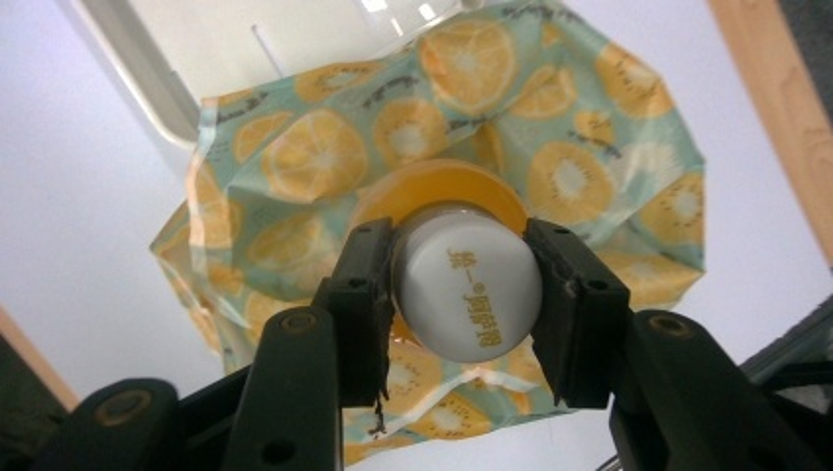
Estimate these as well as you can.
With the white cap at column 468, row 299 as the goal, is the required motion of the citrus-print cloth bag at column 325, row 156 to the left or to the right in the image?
Right.

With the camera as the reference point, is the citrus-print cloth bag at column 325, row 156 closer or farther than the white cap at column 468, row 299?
Farther.

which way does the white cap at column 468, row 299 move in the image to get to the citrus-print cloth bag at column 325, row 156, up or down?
Up.

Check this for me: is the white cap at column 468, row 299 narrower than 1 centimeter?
No.

